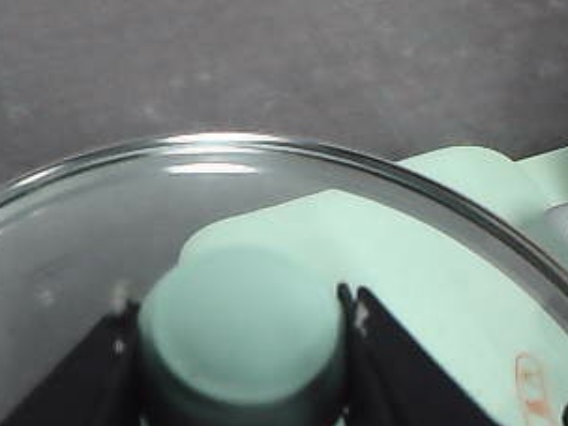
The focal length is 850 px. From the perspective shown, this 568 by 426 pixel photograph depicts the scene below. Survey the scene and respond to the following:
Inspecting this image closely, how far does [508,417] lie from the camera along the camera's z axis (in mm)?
160

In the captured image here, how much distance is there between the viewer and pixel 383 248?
17.8 centimetres

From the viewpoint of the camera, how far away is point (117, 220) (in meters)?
0.177

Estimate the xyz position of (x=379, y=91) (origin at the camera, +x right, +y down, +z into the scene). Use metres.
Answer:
(0.061, -0.078, 0.541)

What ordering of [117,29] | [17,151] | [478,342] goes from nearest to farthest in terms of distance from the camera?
1. [478,342]
2. [17,151]
3. [117,29]

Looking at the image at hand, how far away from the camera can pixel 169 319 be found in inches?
4.30

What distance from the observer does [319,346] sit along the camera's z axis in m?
0.108

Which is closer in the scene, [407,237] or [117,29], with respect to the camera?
[407,237]

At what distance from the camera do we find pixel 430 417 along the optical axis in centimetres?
8.9

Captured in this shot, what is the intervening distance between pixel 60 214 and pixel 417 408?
105mm

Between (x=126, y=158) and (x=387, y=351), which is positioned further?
(x=126, y=158)

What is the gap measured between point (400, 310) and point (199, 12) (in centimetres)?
44.5

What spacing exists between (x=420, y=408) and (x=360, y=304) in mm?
26

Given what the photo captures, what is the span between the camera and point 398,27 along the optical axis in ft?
1.908

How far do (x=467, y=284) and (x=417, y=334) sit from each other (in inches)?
0.62

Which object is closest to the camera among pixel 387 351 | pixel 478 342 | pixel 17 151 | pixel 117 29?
pixel 387 351

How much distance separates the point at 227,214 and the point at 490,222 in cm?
5.5

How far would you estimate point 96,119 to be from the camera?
0.509 m

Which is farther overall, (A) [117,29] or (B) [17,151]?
(A) [117,29]

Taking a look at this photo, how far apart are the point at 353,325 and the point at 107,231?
80mm

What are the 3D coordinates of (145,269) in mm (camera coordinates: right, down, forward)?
(-28, 11, 175)

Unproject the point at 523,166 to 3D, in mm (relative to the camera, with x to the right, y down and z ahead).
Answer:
(121, -24, 437)

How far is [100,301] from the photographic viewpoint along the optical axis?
171mm
